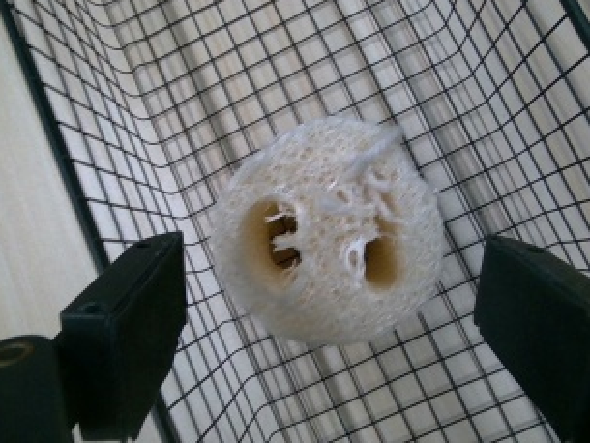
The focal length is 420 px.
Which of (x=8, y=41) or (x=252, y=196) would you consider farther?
(x=8, y=41)

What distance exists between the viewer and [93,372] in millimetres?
64

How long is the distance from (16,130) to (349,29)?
17.4 centimetres

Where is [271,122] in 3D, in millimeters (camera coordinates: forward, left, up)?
(198, 11, 46)

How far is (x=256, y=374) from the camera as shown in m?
0.190

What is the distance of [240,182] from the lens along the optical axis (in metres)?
0.109

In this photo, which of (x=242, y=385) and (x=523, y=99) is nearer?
(x=523, y=99)

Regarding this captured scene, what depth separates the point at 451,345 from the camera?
7.12 inches

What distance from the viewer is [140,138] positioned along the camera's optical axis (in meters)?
0.201

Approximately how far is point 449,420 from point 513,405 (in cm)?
2.7

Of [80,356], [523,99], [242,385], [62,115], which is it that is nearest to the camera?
[80,356]

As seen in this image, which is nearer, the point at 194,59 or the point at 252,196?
the point at 252,196

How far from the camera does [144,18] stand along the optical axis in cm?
20.9

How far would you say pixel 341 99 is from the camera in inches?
7.67

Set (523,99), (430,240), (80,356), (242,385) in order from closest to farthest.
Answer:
(80,356), (430,240), (523,99), (242,385)

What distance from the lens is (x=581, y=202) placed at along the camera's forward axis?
6.79 inches

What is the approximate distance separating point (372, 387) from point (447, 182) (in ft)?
0.315

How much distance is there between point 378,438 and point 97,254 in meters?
0.141

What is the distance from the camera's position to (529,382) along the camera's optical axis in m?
0.081

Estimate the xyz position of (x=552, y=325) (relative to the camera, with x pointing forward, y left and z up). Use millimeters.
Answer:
(74, -45, -18)

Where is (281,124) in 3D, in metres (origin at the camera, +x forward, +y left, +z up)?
(0.197, 0.006, 0.045)

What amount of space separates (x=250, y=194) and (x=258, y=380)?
11.3cm
